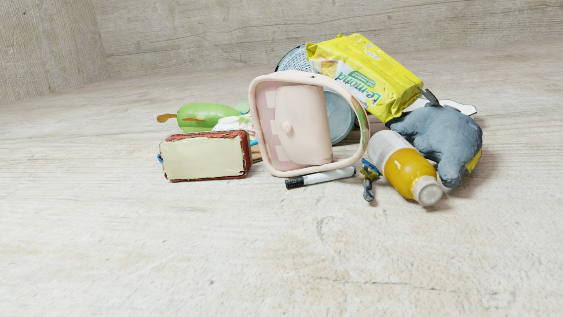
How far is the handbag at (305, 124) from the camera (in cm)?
70.2
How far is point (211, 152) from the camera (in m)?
0.754
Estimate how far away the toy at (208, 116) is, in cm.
113.6
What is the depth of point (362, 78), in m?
0.818
